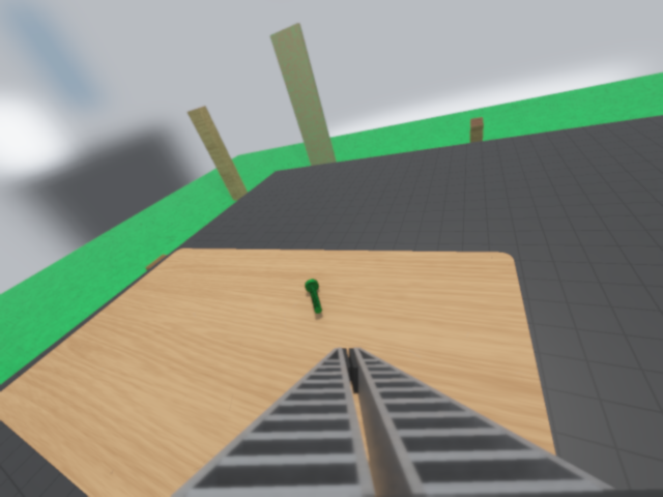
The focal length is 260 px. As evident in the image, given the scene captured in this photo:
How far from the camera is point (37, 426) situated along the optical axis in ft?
0.77

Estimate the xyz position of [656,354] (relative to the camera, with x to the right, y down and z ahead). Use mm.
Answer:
(192, 63, 155)

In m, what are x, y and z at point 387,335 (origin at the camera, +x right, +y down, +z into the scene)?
(0.046, 0.071, 0.213)

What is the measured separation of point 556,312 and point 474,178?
9.68 inches

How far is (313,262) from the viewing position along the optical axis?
322 millimetres

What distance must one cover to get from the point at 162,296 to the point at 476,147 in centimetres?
56.0

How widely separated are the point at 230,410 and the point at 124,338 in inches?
7.65

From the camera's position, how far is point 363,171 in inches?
20.82

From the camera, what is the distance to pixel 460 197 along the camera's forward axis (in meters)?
0.35

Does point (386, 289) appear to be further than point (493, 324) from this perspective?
Yes

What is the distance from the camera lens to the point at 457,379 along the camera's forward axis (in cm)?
17.3

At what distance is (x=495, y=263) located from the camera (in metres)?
0.24

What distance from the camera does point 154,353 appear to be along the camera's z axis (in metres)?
0.27

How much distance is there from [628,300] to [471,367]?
12.2 centimetres

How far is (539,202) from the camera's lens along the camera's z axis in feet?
0.98

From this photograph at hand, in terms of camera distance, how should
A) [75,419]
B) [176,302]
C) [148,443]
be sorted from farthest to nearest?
1. [176,302]
2. [75,419]
3. [148,443]

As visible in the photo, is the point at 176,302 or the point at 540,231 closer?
the point at 540,231
